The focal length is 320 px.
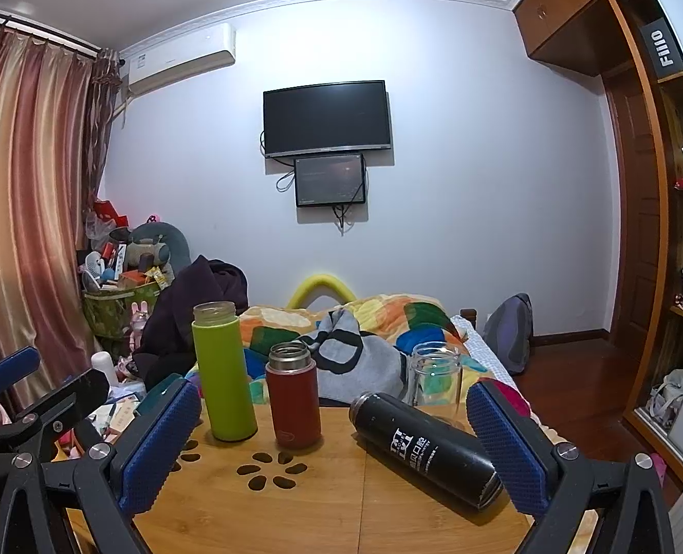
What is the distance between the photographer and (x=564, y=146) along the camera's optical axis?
5.415 feet

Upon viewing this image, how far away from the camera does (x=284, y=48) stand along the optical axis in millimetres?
1667

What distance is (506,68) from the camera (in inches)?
62.35

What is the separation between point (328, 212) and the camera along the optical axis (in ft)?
6.106

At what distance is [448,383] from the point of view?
345 millimetres

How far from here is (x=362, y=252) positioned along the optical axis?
189.2 centimetres

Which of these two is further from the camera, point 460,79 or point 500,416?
point 460,79

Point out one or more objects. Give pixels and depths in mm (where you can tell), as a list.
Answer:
- black cup [427, 450]: 268 mm
- green cup [223, 371]: 355 mm
- clear glass cup [435, 382]

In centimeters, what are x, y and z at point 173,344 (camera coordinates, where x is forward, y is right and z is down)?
(101.0, -60.0, 23.8)

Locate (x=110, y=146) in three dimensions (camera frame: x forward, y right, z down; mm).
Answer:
(1854, -1789, -1065)

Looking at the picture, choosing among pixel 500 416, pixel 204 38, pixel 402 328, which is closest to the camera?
pixel 500 416

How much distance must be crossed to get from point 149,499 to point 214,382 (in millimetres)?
319

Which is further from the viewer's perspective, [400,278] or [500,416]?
[400,278]

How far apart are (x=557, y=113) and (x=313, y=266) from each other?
2.026 meters

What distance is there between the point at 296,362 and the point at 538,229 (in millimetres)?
1994

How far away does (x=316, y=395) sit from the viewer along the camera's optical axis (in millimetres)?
361

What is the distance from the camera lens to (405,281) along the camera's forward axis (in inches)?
74.85

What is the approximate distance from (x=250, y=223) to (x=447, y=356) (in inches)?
68.84
